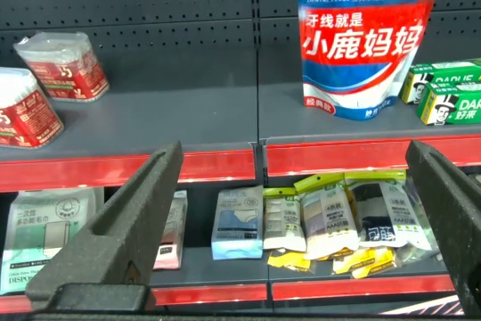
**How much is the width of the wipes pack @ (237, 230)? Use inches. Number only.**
4.5

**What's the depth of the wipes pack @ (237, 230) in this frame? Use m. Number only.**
0.712

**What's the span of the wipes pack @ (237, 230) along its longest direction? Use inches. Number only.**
7.0

